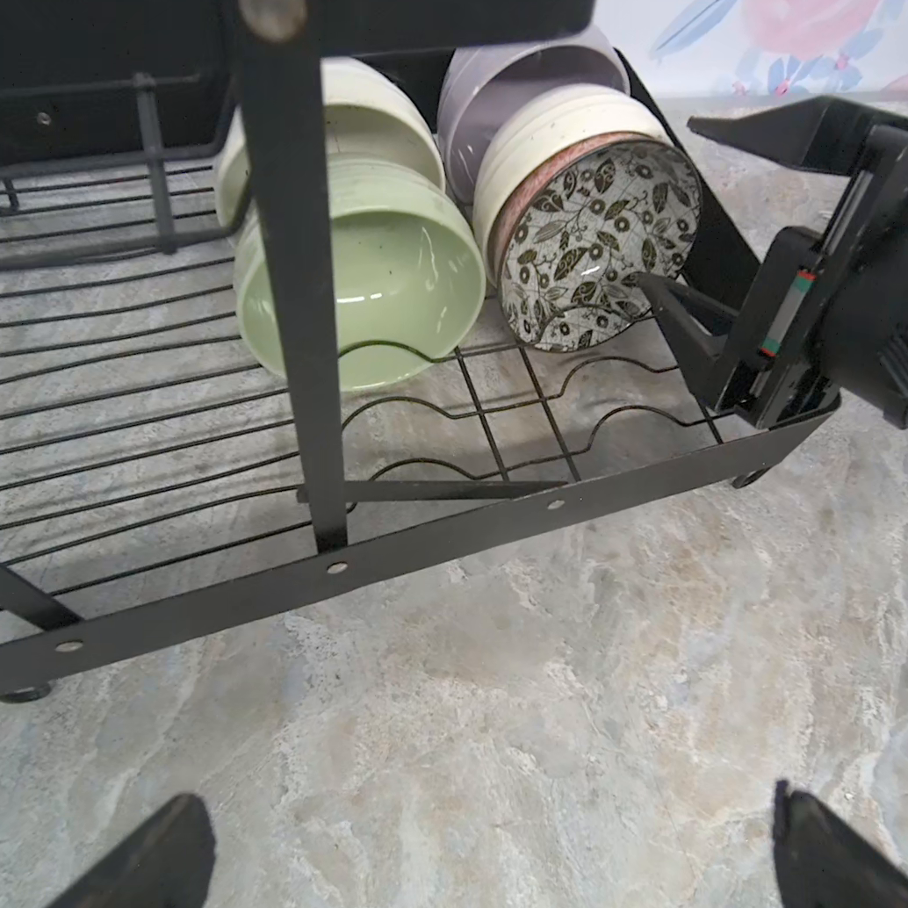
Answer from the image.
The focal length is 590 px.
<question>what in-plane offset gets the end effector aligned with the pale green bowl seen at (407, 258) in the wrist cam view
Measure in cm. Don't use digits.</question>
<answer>Left four centimetres, then up five centimetres</answer>
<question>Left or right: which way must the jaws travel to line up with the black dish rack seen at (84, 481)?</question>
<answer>Left</answer>
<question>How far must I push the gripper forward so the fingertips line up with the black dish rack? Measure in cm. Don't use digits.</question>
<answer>Twenty centimetres</answer>
